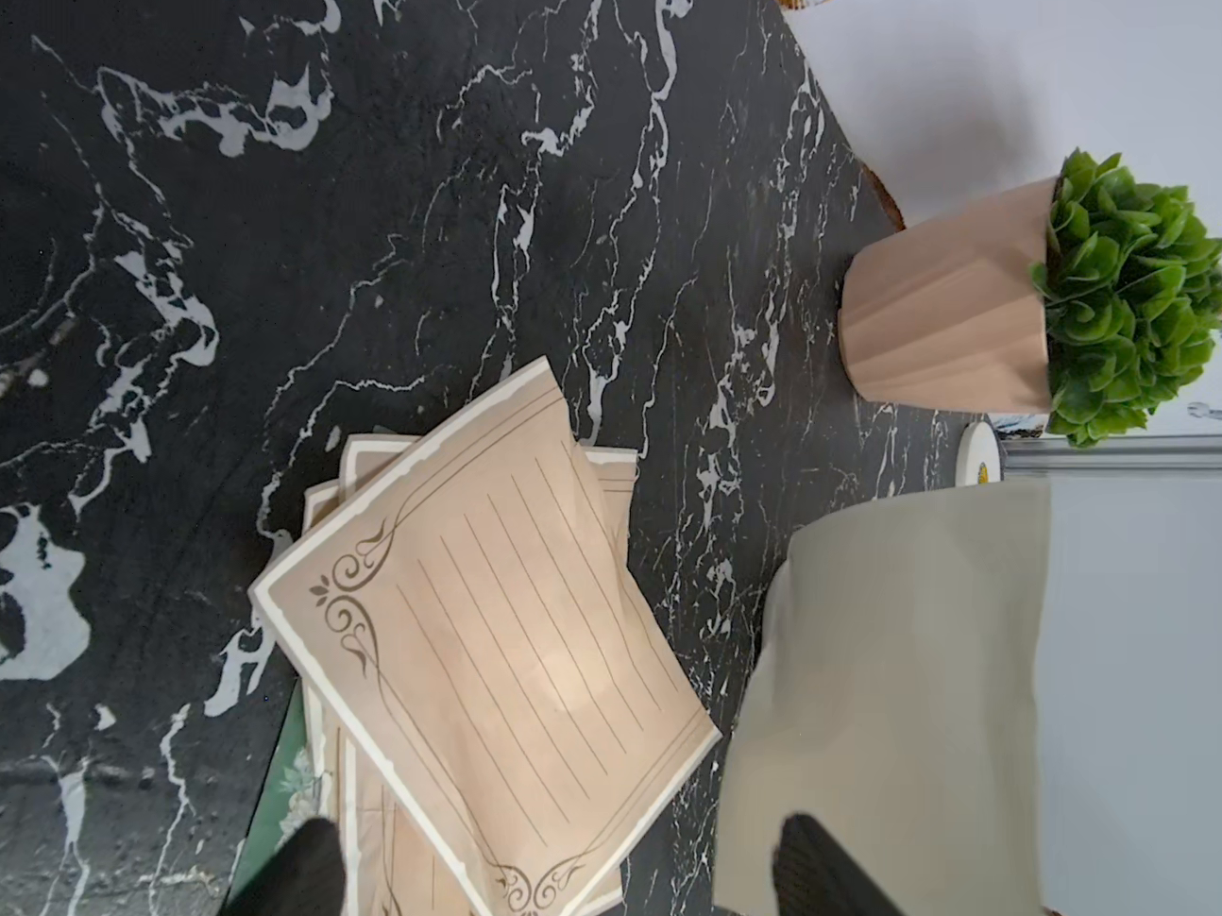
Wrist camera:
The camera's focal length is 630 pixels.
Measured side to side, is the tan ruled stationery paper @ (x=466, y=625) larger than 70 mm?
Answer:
Yes
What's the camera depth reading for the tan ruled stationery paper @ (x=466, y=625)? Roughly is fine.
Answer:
About 208 mm
